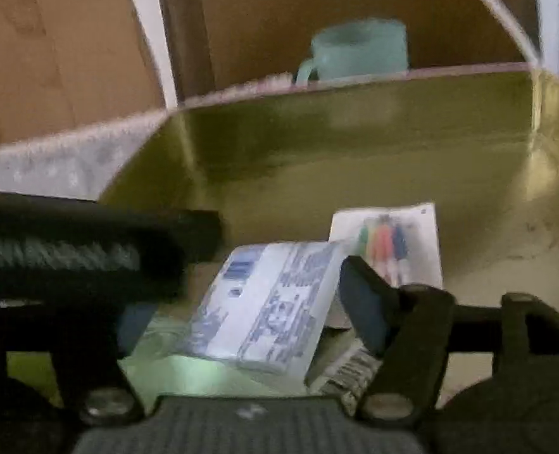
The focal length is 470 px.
Distance of point (387, 69) from the lens? Answer in millimeters. Around 351 mm
Which one's nearer, point (464, 242) or point (466, 125)? Point (464, 242)
Relative to point (506, 75), how far back does point (240, 178) sit? Answer in millimeters. Around 63 mm
